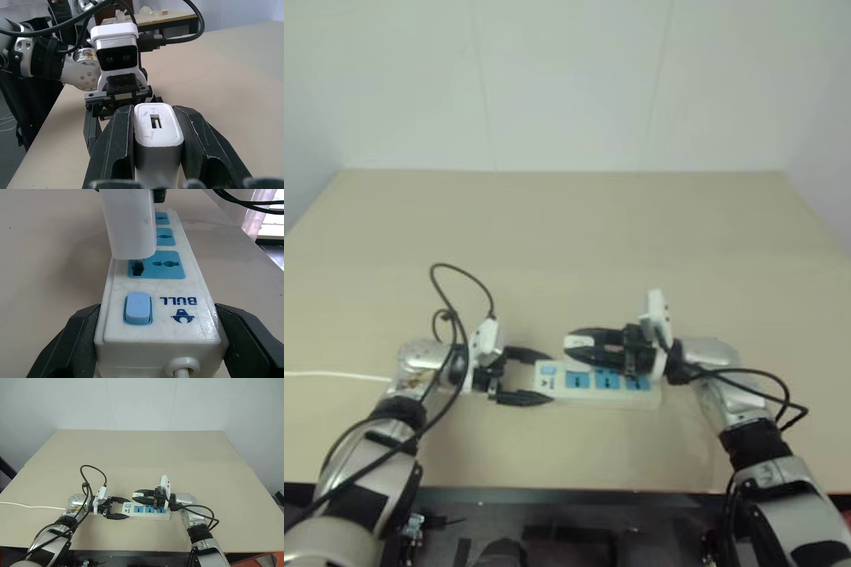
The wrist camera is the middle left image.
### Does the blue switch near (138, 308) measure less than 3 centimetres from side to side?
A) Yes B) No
A)

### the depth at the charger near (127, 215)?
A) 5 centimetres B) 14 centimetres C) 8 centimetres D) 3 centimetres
C)

